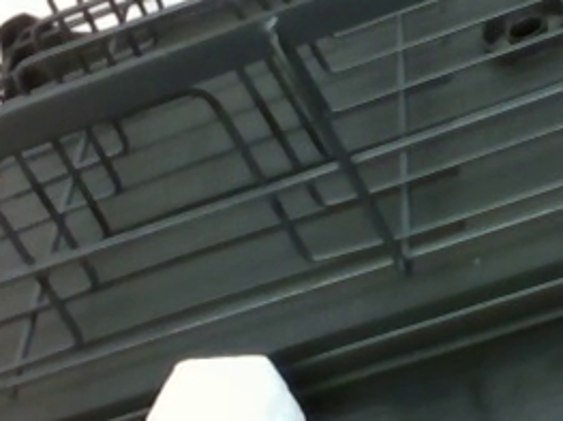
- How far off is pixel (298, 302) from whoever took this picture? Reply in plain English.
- Along the camera's viewing axis, pixel (298, 302) is 0.456 meters out.
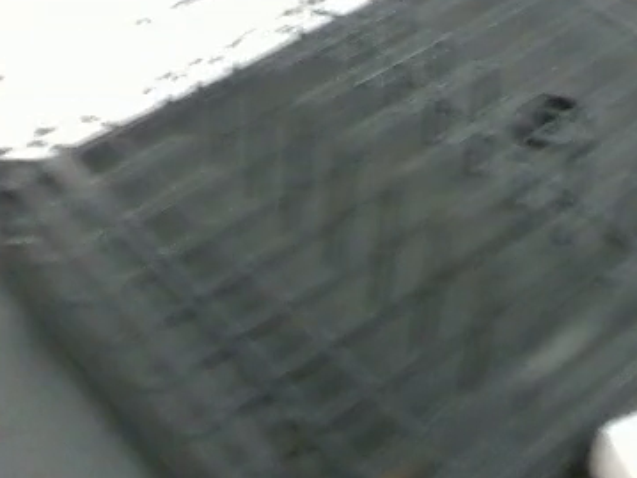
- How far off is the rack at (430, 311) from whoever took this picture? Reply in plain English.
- Along the camera's viewing axis, the rack at (430, 311) is 0.519 meters out.
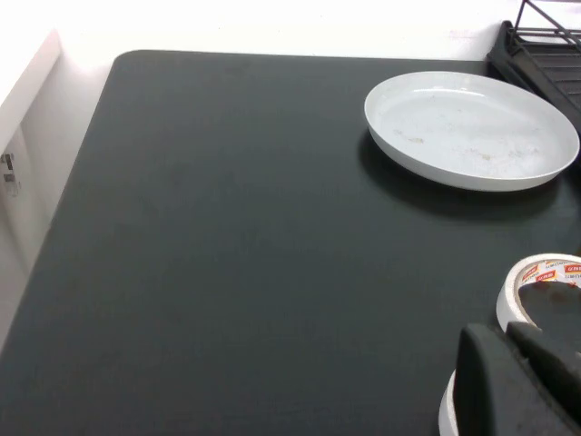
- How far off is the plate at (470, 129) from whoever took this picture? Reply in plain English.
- Along the camera's viewing axis, the plate at (470, 129) is 0.524 meters out.
